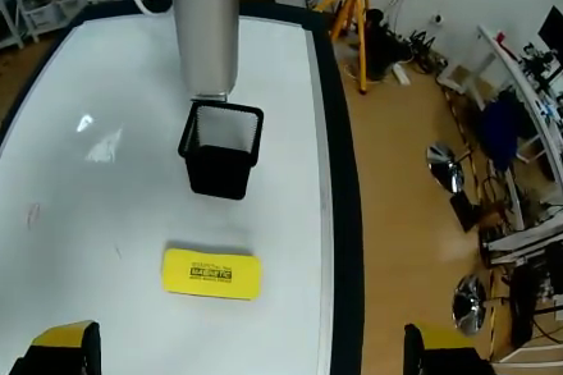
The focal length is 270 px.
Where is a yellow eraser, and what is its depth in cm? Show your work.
Location: (227, 275)
Endpoints: (162, 269), (259, 279)
Span in the image = √((259 - 162)² + (279 - 269)²) = 98 px
Actual span ≈ 10.8 cm
Depth = focal length · actual span / span in the image = 270 · 10.8 / 98 = 29.8 cm
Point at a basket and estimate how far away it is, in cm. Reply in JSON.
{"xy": [227, 133], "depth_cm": 32.2}
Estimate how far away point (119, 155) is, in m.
0.35
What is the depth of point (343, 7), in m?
1.35
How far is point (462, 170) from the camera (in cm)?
143.6
